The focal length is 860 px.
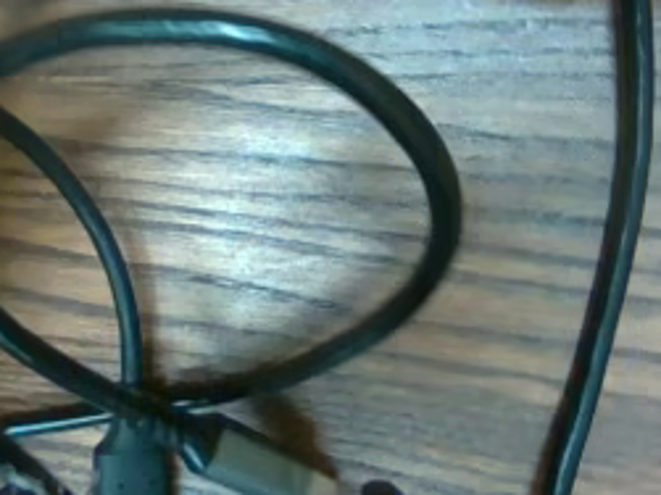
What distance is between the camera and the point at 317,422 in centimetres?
16.6

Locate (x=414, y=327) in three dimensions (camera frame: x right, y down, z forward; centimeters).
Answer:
(1.5, 1.5, 16.4)

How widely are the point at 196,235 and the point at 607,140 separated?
0.077m

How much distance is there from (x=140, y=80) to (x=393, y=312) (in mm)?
66

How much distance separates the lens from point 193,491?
16.8 centimetres

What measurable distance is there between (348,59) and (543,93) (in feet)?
0.117

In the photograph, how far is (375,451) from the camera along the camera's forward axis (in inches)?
6.51

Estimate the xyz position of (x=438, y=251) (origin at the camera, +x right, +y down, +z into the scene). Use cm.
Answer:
(1.9, 0.1, 16.2)

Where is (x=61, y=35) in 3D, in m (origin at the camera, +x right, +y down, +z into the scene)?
(-0.054, -0.043, 0.165)

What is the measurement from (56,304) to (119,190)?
2.7 centimetres

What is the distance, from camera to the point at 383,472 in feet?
0.543

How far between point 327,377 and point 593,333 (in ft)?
0.159

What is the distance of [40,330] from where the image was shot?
169 millimetres

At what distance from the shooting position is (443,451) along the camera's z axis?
16.5 centimetres

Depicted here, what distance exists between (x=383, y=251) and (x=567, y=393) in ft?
0.136

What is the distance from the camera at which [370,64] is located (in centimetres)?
16.1

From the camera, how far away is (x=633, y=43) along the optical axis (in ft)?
0.513

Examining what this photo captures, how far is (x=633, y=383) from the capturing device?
0.162 m
